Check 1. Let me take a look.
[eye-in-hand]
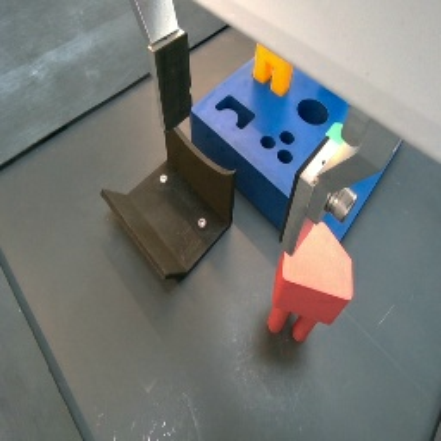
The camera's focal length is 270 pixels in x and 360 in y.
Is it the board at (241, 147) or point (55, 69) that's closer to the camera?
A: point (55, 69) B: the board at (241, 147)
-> B
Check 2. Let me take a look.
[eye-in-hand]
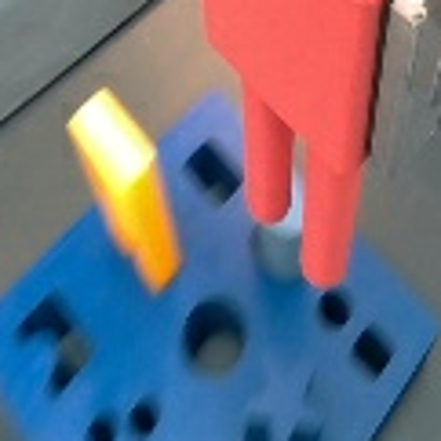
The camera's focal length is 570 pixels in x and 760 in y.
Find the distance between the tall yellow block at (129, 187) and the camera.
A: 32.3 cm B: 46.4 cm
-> A
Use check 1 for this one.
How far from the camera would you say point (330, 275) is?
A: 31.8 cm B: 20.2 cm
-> B
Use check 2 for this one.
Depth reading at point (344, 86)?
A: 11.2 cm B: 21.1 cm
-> A
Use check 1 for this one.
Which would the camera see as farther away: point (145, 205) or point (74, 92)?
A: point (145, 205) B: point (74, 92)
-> B
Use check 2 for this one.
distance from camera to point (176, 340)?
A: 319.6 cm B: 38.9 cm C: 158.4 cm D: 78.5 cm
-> B
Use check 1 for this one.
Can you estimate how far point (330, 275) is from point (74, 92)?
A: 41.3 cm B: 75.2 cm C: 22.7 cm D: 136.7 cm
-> A
